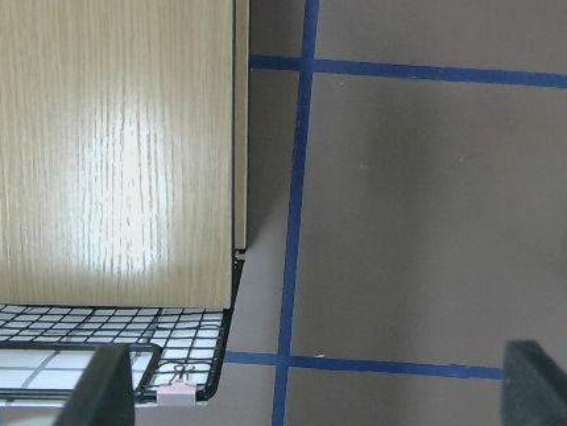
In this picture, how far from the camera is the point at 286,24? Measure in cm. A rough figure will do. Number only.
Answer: 46
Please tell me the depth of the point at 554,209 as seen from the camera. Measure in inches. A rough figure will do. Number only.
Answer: 19
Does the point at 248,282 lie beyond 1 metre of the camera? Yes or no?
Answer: No
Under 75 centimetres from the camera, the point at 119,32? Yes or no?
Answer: Yes
